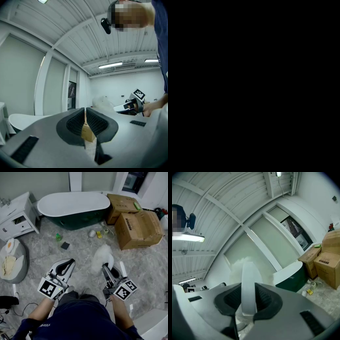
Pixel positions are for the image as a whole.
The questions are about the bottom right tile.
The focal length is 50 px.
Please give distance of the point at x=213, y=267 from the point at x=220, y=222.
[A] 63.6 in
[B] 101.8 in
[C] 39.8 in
B
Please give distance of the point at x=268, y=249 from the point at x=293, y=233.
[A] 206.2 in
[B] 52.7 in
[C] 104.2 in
B
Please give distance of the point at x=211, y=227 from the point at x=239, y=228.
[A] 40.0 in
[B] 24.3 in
A
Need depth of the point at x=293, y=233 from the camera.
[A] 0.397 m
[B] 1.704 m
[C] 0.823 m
B
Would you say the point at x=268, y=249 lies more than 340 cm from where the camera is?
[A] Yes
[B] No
B
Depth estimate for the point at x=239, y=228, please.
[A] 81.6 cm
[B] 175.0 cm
B
